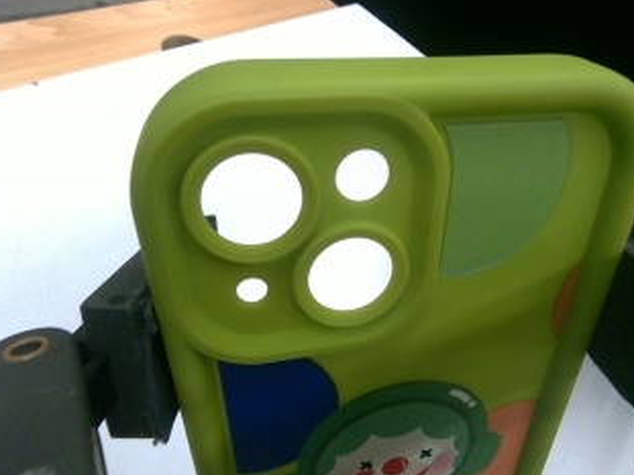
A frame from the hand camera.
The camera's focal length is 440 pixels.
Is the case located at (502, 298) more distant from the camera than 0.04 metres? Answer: yes
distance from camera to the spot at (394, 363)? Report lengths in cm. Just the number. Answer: 7.6
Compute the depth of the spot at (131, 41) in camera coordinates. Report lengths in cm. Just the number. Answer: 43.1
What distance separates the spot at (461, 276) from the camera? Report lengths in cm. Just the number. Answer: 6.9
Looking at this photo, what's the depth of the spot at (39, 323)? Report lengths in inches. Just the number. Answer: 9.6
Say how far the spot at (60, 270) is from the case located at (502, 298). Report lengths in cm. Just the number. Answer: 26.3
